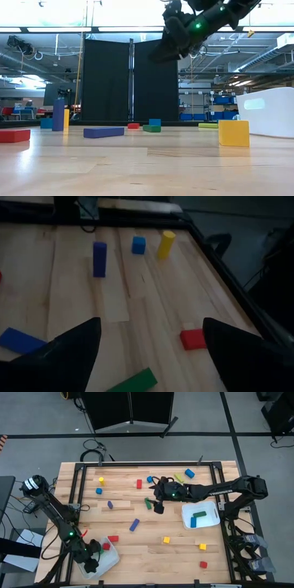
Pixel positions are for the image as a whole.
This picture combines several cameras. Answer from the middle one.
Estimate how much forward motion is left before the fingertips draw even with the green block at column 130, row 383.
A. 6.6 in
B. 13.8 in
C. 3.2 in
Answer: C
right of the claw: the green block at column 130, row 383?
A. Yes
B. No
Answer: B
